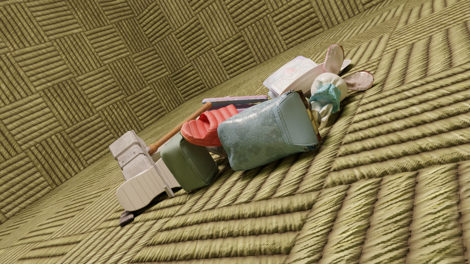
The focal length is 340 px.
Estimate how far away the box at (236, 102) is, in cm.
109.1
